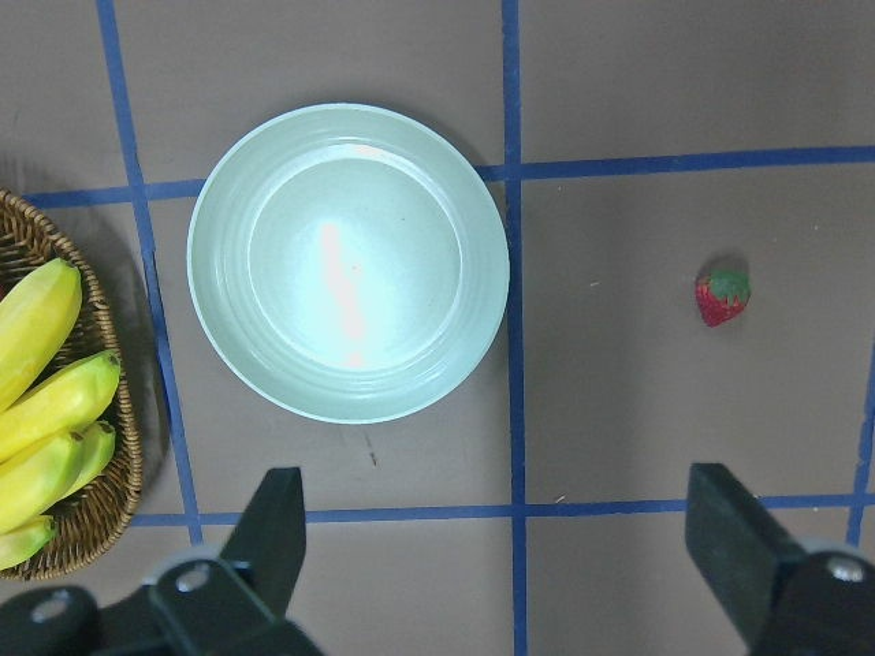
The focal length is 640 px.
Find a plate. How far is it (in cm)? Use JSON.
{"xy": [347, 242], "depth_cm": 40.1}
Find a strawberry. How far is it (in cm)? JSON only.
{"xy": [721, 290], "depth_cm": 38.5}
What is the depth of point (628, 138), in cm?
38.7
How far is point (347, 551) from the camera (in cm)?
46.9
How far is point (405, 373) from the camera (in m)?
0.416
